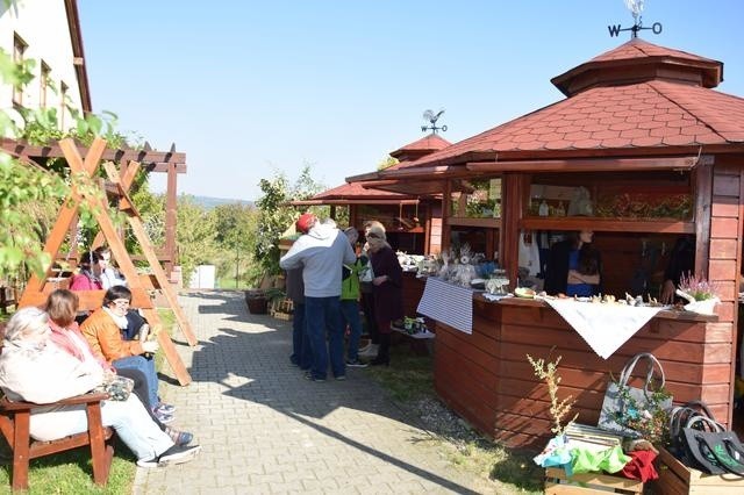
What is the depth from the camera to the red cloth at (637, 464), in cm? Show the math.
Edge pixels: (620, 472), (657, 473)
True size parallel to the image plane: about 25.1 cm
Apparent size = sqrt((657 - 620)^2 + (473 - 472)^2) = 37 px
Focal length: about 590 px
Distance from the camera = focal length * true size / apparent size = 590 * 25.1 / 37 = 400.2 cm
